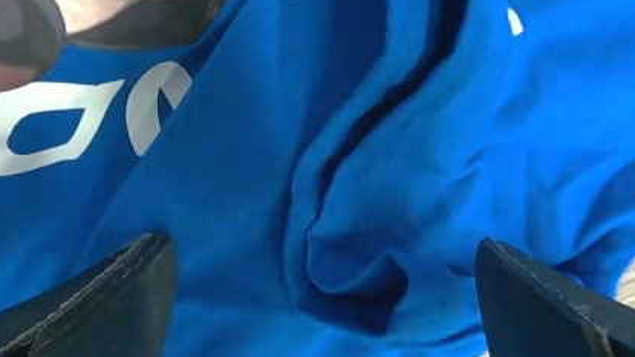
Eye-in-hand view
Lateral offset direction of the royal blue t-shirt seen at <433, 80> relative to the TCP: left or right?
right
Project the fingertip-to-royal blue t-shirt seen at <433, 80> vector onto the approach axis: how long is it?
11 mm
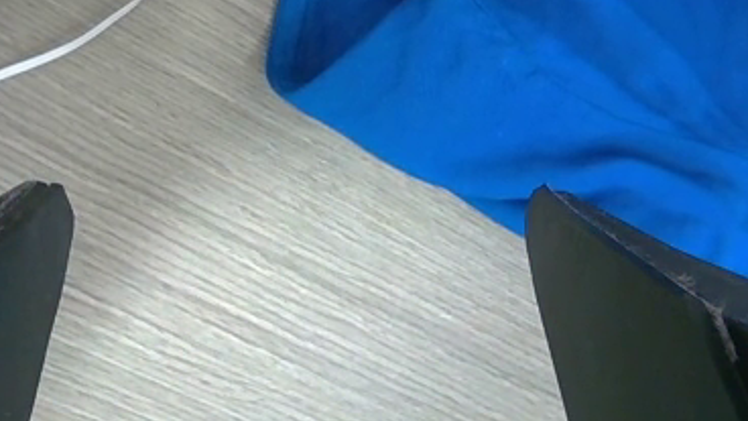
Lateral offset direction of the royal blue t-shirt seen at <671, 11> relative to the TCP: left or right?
right
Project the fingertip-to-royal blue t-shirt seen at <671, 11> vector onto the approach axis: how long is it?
132 mm
